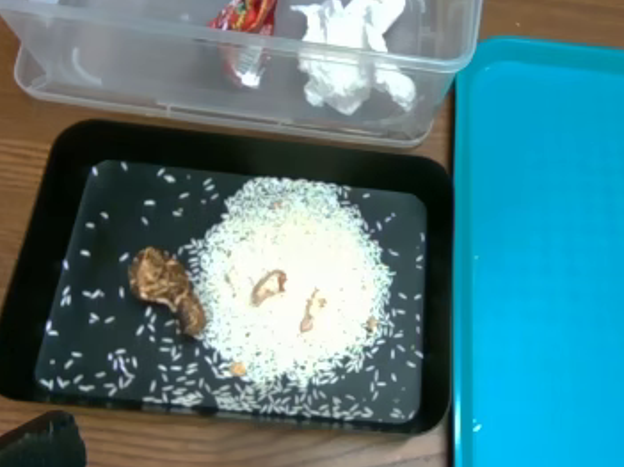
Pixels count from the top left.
From the viewpoint of this photo, the spot at pixel 281,242 is 0.41 m away.
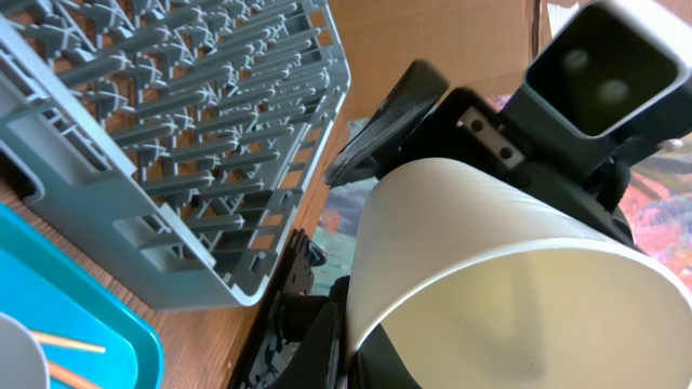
From the viewpoint of this photo, the spot at pixel 622,165 is 0.16 m away.
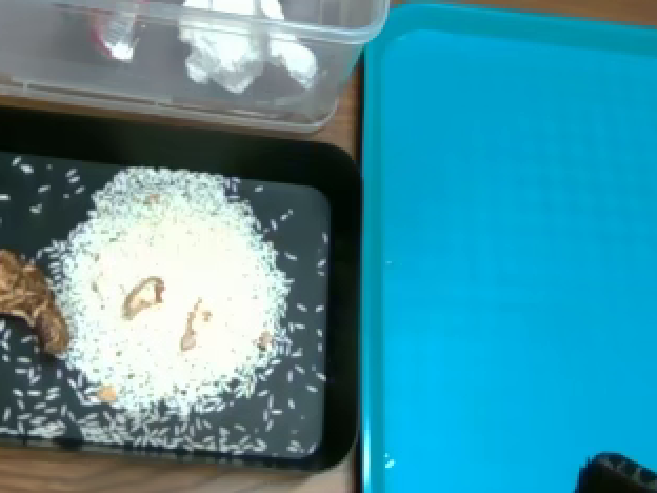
From the viewpoint of this photo, the spot at pixel 114,142 is 0.40 m away.
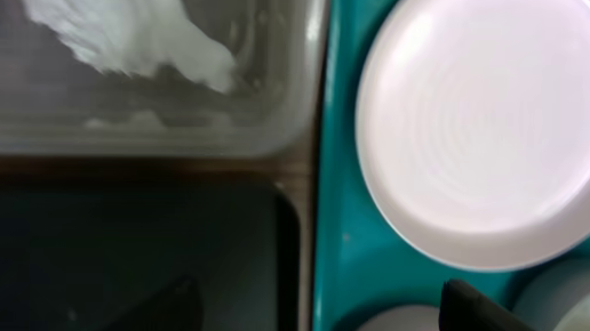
From the viewpoint of this photo, the spot at pixel 524,271 is 0.24 m away.
